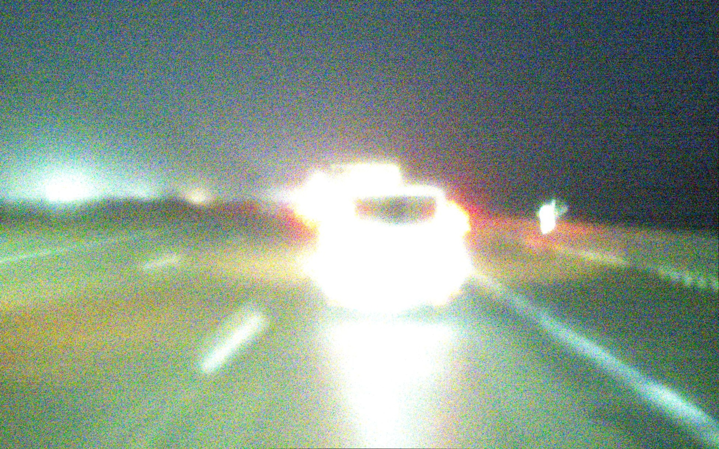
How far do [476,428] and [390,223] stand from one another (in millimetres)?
7103

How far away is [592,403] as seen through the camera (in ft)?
32.7

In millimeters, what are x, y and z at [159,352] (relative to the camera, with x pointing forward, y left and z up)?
(13269, 2042, -1365)

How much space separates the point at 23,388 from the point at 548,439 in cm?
465

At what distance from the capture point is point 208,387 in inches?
424

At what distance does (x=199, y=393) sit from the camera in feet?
34.3

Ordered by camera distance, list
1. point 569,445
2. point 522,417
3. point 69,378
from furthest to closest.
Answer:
point 69,378 > point 522,417 > point 569,445

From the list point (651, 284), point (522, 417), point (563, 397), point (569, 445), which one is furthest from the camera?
point (651, 284)

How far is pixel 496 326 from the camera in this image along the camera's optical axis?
1586cm

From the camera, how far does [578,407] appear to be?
971 cm

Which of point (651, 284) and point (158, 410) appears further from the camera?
point (651, 284)

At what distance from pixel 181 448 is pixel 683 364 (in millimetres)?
6353

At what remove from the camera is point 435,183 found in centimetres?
1598

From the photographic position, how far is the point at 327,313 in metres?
15.7

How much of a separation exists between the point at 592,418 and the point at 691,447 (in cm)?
94

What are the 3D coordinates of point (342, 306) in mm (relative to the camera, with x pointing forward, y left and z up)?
(15741, 177, -1058)

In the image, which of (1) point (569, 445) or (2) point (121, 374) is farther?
(2) point (121, 374)

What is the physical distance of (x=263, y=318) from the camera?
56.1 ft

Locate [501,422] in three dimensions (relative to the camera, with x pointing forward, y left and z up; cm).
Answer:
(910, -102, -143)

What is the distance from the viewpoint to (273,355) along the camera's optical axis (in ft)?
43.2

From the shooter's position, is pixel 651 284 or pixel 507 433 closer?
pixel 507 433

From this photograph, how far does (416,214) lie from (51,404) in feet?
22.9

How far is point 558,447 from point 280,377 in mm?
3694
